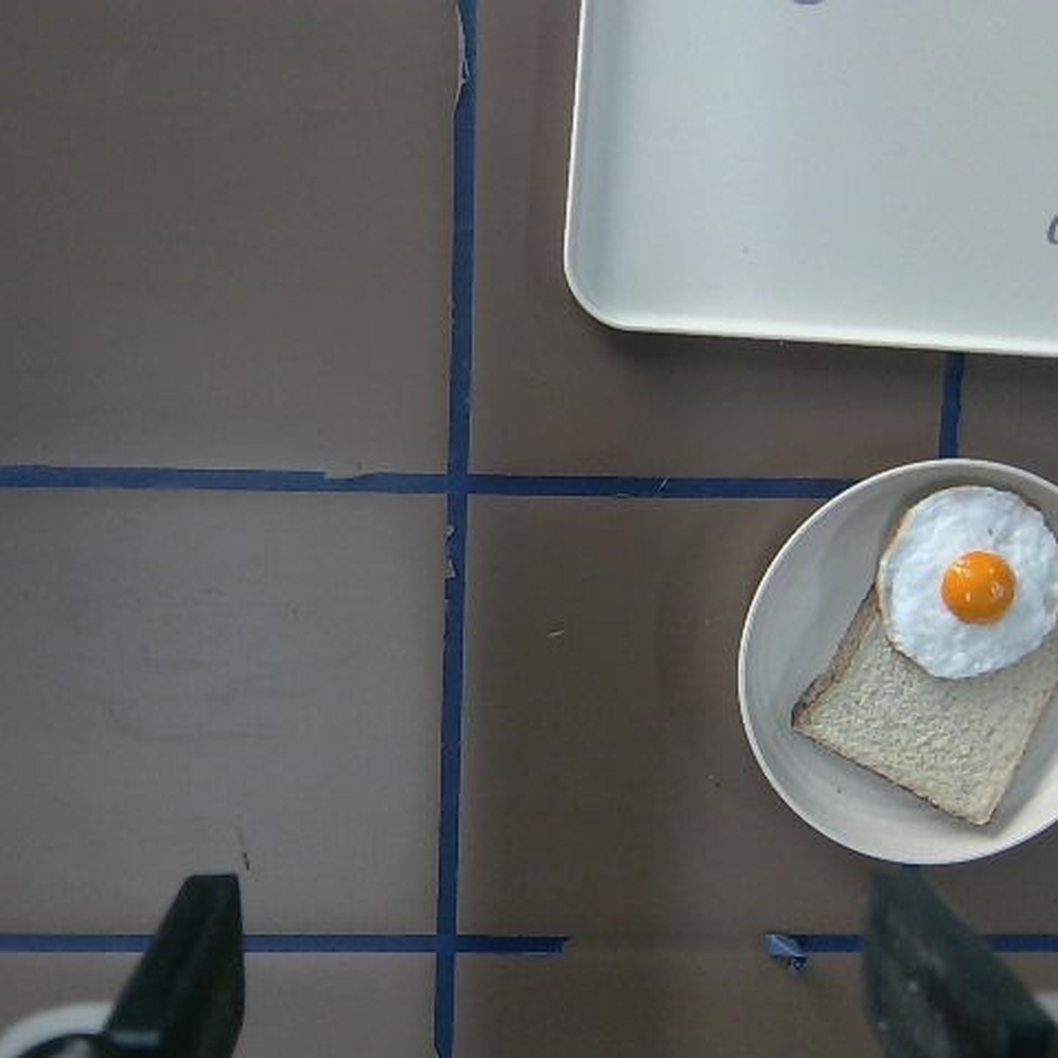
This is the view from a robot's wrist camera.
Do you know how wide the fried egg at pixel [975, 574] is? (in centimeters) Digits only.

8.9

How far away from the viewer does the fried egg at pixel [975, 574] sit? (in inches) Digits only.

18.7

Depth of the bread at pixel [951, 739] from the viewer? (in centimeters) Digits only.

49.9

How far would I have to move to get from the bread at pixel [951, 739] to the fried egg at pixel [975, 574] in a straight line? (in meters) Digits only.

0.085

